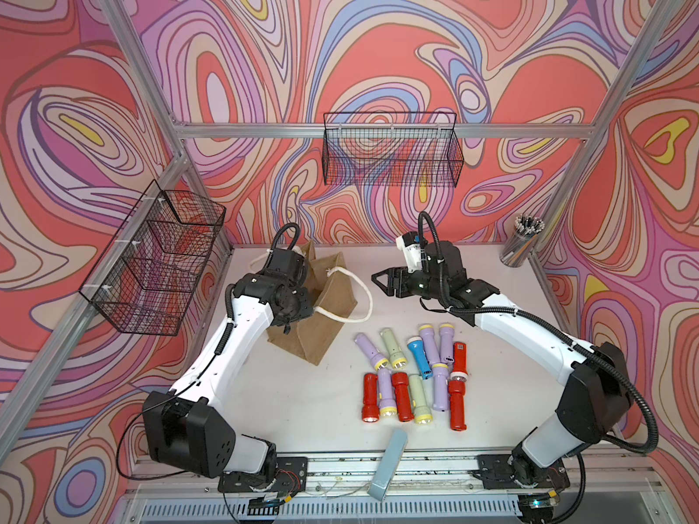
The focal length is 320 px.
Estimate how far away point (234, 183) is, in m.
1.049
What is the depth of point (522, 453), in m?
0.659
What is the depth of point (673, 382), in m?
0.697
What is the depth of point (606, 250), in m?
0.883
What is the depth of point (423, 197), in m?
1.120
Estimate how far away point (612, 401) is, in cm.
46.4
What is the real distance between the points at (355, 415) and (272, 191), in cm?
75.8
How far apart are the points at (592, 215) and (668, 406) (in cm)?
49.6
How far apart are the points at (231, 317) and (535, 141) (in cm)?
96.9
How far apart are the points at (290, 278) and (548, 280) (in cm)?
98.6
